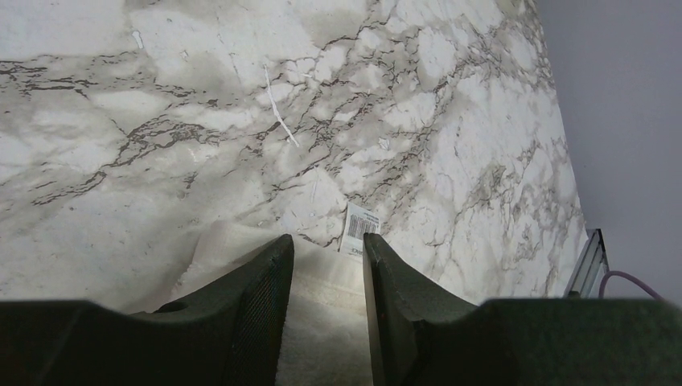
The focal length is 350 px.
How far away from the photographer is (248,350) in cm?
7.9

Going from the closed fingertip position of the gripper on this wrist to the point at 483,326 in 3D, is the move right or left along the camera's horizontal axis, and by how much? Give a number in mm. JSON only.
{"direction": "right", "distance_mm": 21}

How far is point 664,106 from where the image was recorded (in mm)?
525

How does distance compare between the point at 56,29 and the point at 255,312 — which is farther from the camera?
the point at 56,29

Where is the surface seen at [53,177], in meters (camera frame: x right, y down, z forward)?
(-0.093, -0.006, 0.110)

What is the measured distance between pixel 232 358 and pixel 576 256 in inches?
24.32

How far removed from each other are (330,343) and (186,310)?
0.108m

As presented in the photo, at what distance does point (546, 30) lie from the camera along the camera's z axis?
22.89 inches

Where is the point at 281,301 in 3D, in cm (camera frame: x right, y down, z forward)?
(-2.1, 3.6, 12.0)

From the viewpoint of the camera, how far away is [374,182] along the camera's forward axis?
221 mm

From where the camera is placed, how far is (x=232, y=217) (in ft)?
0.497

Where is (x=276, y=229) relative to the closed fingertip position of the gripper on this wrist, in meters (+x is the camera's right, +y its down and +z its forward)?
(-0.025, -0.003, 0.017)

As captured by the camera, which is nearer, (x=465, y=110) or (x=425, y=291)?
(x=425, y=291)

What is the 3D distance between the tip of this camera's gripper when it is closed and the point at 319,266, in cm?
3.0

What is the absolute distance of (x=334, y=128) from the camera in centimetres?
20.1

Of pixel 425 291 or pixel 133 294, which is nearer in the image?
pixel 425 291

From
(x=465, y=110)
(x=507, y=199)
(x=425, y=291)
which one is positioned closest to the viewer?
(x=425, y=291)

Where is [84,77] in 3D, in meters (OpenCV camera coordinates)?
(-0.090, -0.041, 0.119)

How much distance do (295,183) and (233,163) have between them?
0.113ft

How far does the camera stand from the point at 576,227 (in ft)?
1.852

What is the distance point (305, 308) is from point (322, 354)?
0.023 m

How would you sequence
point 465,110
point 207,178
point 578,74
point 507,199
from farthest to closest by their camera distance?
point 578,74
point 507,199
point 465,110
point 207,178

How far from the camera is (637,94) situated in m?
0.539

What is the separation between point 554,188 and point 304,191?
1.502ft

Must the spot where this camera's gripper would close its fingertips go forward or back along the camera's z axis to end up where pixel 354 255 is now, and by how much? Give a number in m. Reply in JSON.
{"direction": "forward", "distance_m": 0.049}

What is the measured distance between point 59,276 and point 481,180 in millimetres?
316

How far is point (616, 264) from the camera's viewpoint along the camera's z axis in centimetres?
64.0
